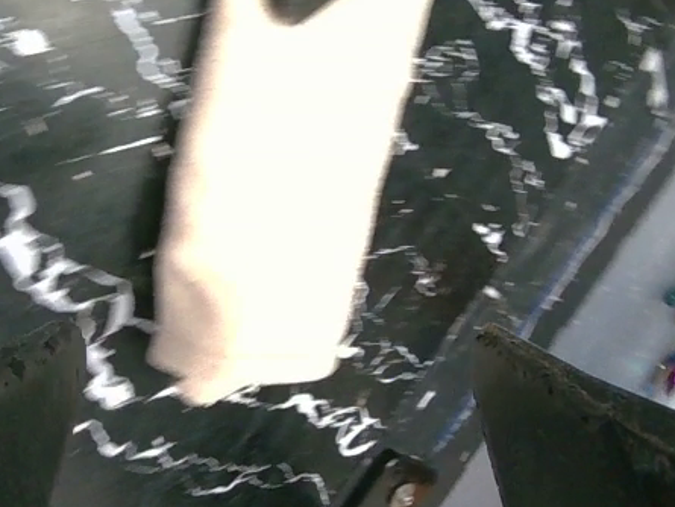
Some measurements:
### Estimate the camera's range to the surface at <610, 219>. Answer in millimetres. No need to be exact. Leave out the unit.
461

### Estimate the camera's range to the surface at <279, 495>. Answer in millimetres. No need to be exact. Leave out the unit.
349

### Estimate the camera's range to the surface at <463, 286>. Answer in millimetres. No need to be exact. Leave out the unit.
376

